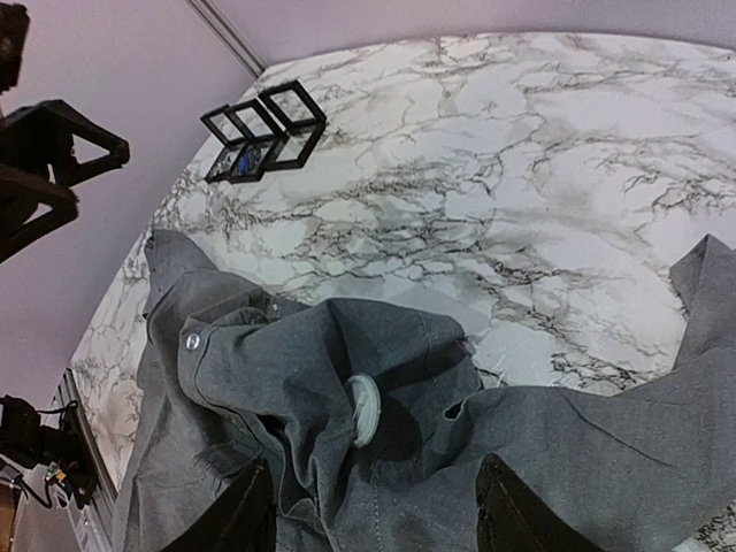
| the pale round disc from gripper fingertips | 10.4 centimeters |
